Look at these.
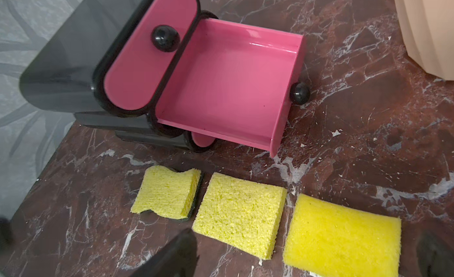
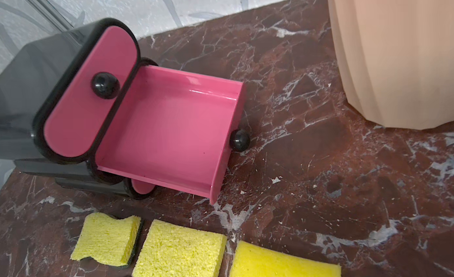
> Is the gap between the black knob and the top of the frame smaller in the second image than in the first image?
No.
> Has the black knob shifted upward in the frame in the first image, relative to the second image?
Yes.
